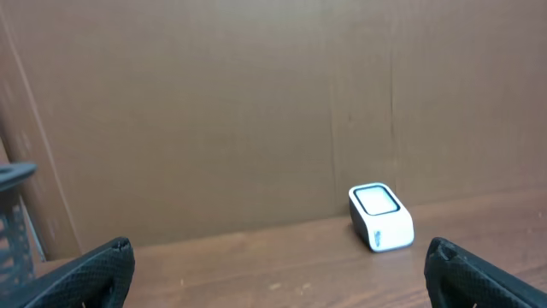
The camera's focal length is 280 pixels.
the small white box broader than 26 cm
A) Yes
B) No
B) No
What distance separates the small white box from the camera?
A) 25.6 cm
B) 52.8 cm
B) 52.8 cm
